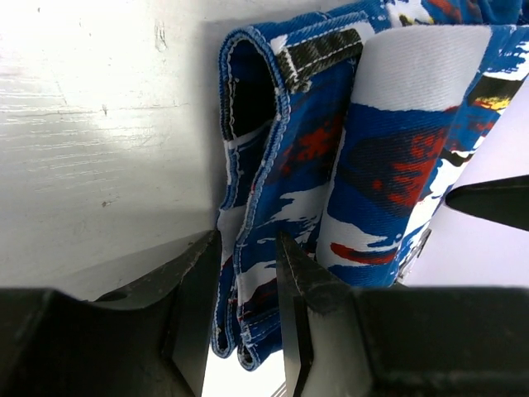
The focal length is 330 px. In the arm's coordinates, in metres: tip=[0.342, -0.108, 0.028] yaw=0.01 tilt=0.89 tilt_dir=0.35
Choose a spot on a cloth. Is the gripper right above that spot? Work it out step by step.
Cloth: at (374, 93)
Going straight down, the gripper lands at: (246, 238)
Offset right in the image ~ 0.017 m
Offset up in the image ~ 0.070 m
Image right, in the arm's axes = (cos(yaw), sin(yaw)) = (cos(0.01), sin(0.01)) = (1.000, 0.010)
Image up, in the arm's axes = (-sin(yaw), cos(yaw)) = (-0.010, 1.000)
Move = offset right * image right + offset up * image up = 0.017 * (1.000, 0.010) + 0.070 * (-0.010, 1.000) = (0.016, 0.070) m
Goal = tip + move = (0.342, -0.108) + (0.016, 0.070) = (0.358, -0.038) m
Distance to move = sqrt(0.016**2 + 0.070**2) = 0.072 m
Lined up (within 0.02 m)? 0.072 >= 0.02, so no
